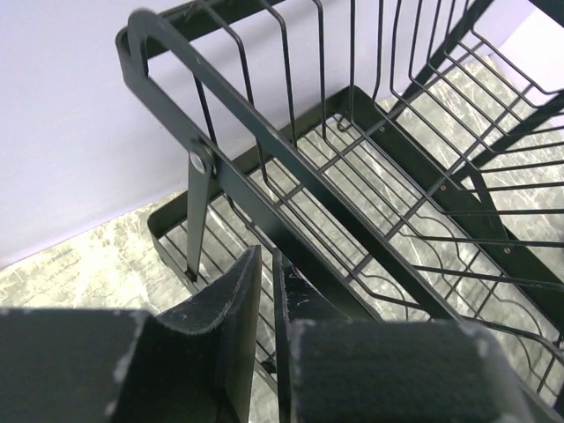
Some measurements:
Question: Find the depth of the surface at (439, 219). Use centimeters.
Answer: Approximately 43.3cm.

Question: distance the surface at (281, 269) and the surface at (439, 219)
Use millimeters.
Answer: About 379mm.

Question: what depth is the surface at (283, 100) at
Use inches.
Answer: Somewhere near 14.1in.

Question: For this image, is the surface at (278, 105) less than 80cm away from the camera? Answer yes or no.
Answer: yes

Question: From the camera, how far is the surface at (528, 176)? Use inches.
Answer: It's about 19.7in away.

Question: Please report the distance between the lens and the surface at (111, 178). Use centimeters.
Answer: That's 29.8cm.

